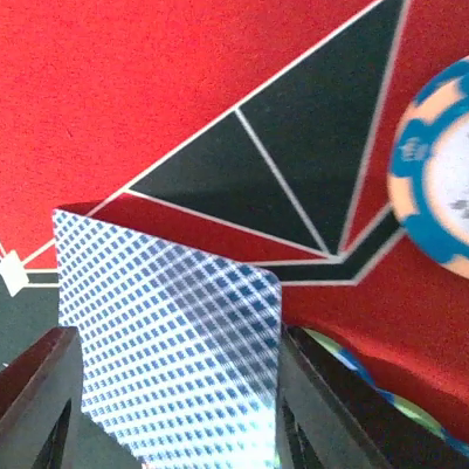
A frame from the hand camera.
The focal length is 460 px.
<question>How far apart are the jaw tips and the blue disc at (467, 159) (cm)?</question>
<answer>About 6.7 centimeters</answer>
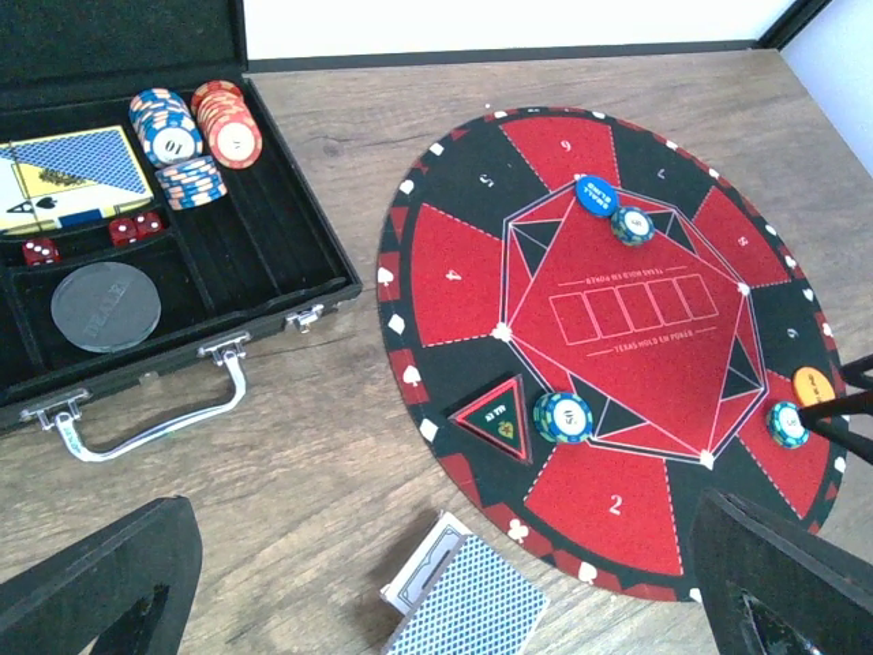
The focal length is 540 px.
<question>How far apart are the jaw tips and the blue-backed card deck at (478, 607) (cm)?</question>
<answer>About 25.2 centimeters</answer>
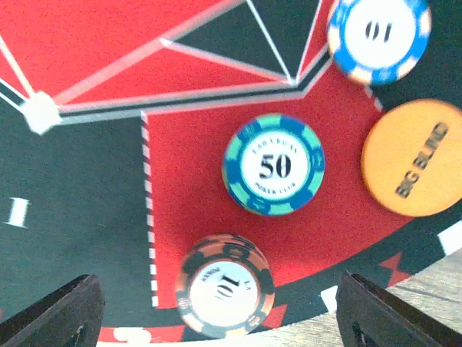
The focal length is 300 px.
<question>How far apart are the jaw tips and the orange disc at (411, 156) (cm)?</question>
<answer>About 9.9 centimeters</answer>
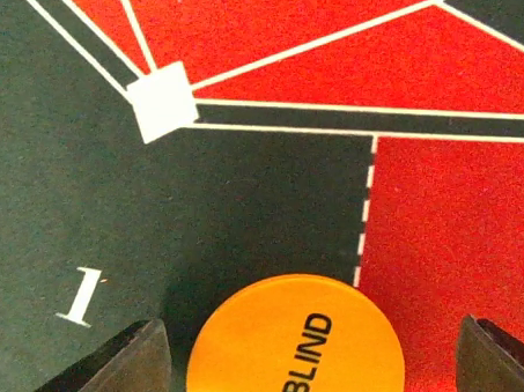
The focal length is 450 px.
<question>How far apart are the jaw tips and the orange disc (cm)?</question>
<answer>About 1.0 centimeters</answer>
